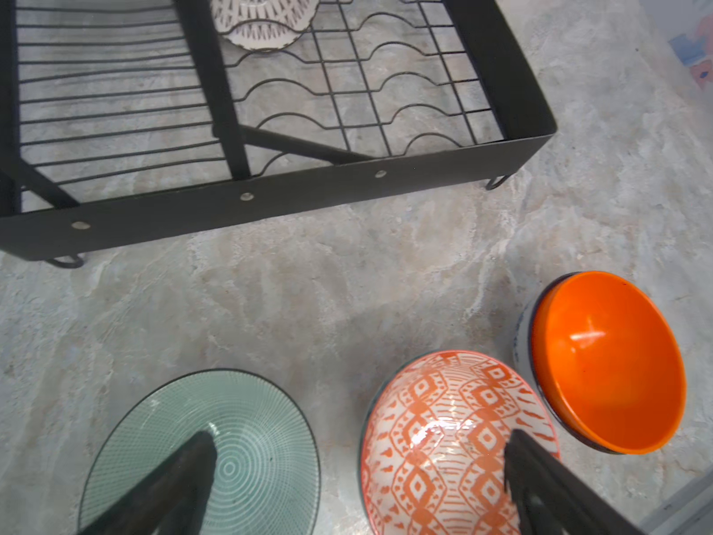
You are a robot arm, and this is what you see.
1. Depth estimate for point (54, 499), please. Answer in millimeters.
~185 mm
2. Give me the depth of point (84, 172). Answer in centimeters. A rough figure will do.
~25 cm
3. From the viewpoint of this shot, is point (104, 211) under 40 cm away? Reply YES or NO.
YES
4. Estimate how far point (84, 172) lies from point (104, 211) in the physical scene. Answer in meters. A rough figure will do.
~0.11 m
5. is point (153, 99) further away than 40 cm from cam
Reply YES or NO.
NO
